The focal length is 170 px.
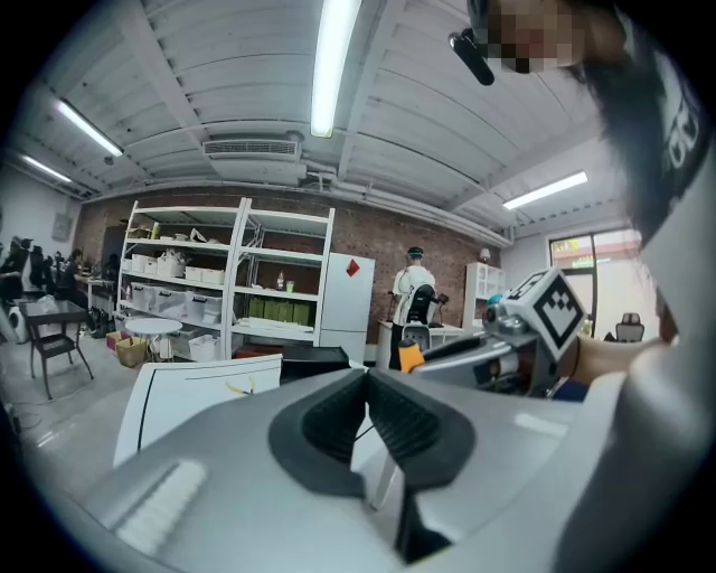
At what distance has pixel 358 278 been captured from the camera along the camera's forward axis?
1.87 meters

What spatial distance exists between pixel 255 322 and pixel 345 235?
67.10 inches

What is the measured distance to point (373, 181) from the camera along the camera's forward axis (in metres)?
2.45

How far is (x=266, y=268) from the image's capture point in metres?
2.19

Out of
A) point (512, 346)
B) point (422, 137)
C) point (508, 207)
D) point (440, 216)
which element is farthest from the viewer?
point (440, 216)

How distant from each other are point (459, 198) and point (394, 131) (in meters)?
1.60

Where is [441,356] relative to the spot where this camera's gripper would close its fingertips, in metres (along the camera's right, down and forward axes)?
(0.091, 0.034, 0.078)

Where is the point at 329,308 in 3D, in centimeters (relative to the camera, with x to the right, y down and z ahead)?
(-33.5, 24.3, 178.6)

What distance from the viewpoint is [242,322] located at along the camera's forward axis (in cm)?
163.0

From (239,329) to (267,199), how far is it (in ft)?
6.29

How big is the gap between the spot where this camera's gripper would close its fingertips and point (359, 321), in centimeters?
178.9

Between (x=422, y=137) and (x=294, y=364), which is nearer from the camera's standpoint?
(x=294, y=364)

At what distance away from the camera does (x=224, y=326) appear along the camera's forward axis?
1467mm

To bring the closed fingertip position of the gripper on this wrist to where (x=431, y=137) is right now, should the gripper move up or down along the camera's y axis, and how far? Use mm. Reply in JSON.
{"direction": "up", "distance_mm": 1726}

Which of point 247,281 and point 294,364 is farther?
point 247,281

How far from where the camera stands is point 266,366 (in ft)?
1.88

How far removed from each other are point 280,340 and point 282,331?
2.004 ft

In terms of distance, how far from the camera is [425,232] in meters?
2.83

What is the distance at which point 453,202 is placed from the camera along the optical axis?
2.53 m

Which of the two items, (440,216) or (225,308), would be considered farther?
(440,216)

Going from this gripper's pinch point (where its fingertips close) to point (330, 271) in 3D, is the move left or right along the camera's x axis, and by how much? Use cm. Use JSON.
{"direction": "left", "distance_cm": 33.2}

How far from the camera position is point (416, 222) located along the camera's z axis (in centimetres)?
279.1

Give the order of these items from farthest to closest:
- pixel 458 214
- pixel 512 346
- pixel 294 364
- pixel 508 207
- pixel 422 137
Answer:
pixel 458 214 → pixel 508 207 → pixel 422 137 → pixel 294 364 → pixel 512 346

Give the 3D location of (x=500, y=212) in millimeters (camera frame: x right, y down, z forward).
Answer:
(2653, -1400, 2508)

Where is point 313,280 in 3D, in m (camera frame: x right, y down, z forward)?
(-0.663, -0.077, 2.340)

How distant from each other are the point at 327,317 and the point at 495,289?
324.8 cm

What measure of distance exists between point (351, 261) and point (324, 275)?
1.142ft
